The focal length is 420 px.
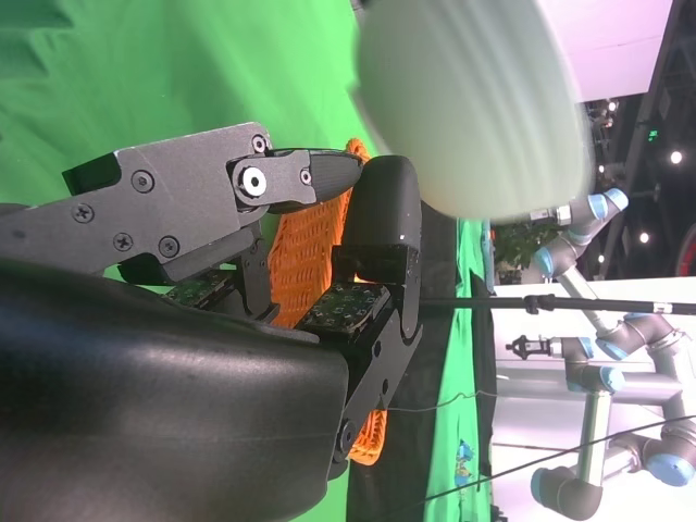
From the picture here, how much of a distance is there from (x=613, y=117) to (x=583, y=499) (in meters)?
5.154

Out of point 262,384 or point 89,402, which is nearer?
point 89,402

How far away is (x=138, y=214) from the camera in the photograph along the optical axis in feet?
0.299

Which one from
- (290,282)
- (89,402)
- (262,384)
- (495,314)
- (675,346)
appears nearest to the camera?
(89,402)

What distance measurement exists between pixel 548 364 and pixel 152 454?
1.695 m

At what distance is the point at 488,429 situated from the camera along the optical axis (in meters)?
1.242

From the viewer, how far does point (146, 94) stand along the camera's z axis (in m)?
0.283

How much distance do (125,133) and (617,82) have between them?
2.936 meters

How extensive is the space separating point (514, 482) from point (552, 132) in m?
1.893

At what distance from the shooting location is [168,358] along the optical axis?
2.78 inches

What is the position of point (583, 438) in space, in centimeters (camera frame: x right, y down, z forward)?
(70.2, 54.5, 127.5)

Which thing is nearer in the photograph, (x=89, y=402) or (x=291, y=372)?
(x=89, y=402)

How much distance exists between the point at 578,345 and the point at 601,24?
5.788ft

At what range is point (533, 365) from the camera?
1591mm

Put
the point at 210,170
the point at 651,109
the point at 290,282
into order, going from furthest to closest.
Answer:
the point at 651,109 > the point at 290,282 > the point at 210,170

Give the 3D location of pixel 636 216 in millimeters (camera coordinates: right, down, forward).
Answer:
(3440, -521, 5074)

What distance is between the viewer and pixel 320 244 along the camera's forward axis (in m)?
0.355

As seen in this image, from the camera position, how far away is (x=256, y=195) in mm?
116

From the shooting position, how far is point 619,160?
510.4 centimetres

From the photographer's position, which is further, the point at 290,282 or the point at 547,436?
the point at 547,436

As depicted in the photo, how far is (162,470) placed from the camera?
70 mm

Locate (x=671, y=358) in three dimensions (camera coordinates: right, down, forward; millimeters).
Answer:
(1135, 351, 1489)

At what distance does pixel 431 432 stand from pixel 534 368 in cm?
94.4
